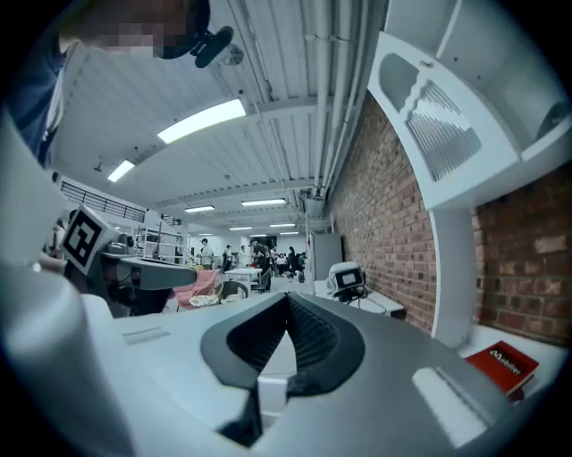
(1) How far back from the lens is pixel (332, 263)?
Options: 4.4 meters | 2.2 meters
Solution: 2.2 meters
(2) For the log: distance between pixel (232, 116) and pixel (210, 218)?
Options: 3.9 meters | 8.5 meters | 5.8 meters
Solution: 3.9 meters
(3) Range to pixel (169, 188)?
Options: 4.8 meters | 1.7 meters | 2.9 meters
Solution: 2.9 meters
(4) Which one is closer up, pixel (210, 218) or pixel (224, 181)?
Options: pixel (210, 218) | pixel (224, 181)
Solution: pixel (224, 181)
